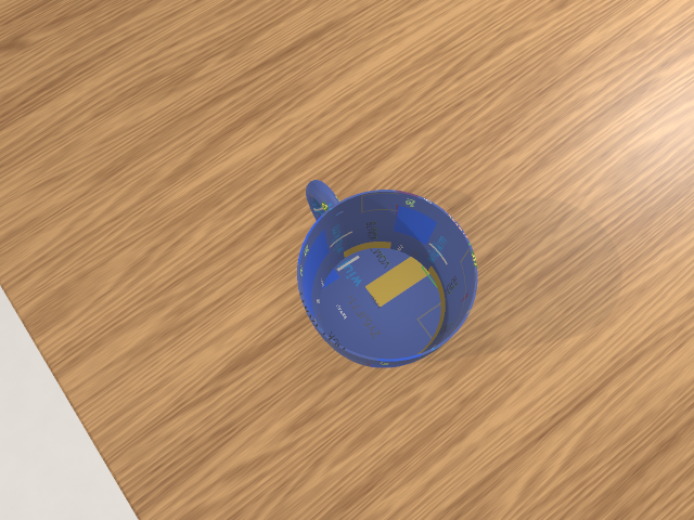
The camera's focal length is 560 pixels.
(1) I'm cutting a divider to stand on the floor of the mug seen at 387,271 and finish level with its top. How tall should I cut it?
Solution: 7 centimetres
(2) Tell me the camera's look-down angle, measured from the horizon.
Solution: 71°
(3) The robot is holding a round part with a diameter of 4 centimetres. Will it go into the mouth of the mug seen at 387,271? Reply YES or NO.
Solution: YES
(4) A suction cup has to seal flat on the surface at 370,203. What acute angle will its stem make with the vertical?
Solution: 87°
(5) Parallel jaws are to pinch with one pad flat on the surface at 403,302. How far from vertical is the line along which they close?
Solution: 0°
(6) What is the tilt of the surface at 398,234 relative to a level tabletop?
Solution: 82°
